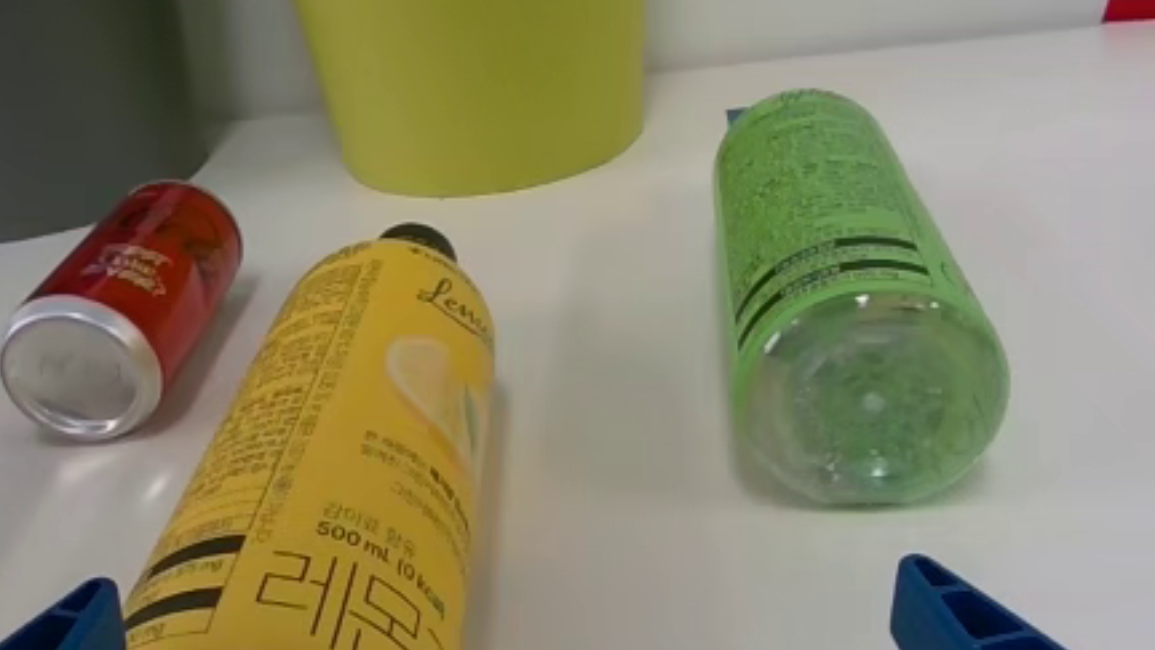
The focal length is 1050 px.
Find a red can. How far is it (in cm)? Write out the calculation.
Position in the image: (118, 308)
Edges: (63, 265), (191, 358)
Size in pixels = √((191 − 63)² + (358 − 265)²) = 158 px
Physical size ≈ 5.1 cm
Depth = focal length × physical size / size in pixels = 1050 × 5.1 / 158 = 33.9 cm
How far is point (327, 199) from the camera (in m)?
0.514
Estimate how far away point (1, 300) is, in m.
0.455
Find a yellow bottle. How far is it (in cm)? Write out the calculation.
Position in the image: (319, 536)
Edges: (174, 515), (467, 599)
Size in pixels = √((467 − 174)² + (599 − 515)²) = 305 px
Physical size ≈ 5.9 cm
Depth = focal length × physical size / size in pixels = 1050 × 5.9 / 305 = 20.3 cm
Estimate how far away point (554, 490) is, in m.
0.289
